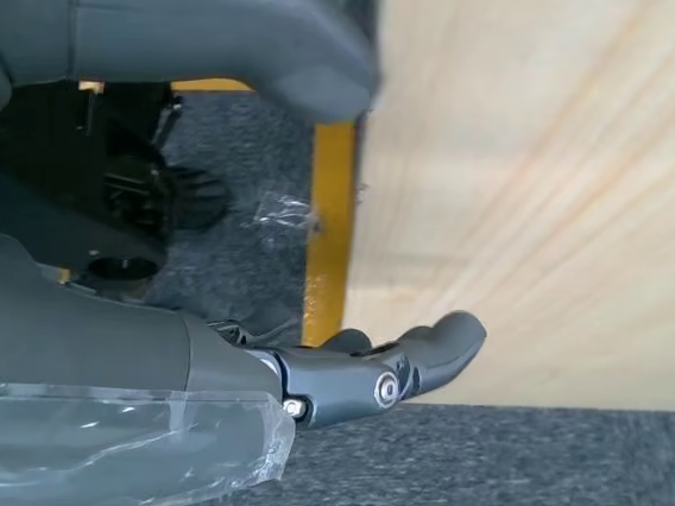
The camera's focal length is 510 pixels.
Input: How much distance separates the camera from point <525, 449>?
Output: 59.6 cm
Input: What depth would a depth sensor at the camera report for point <348, 475>?
Output: 57.7 cm
Input: Estimate depth: point <464, 30>.
Output: 9.5 cm
Input: Calculate the distance from point <279, 301> to point <525, 449>.
Output: 34.2 cm
Input: camera to point <254, 108> longer than camera to point <605, 234>?
Output: yes
